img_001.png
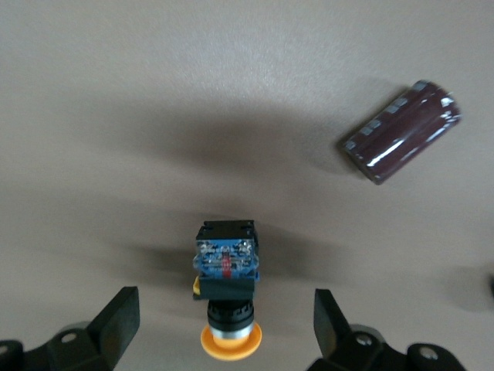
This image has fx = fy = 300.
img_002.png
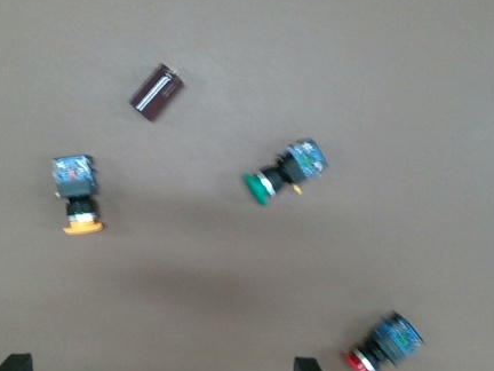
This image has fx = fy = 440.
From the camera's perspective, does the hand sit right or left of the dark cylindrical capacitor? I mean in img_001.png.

Left.

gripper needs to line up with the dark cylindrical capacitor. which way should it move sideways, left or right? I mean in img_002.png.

Left.

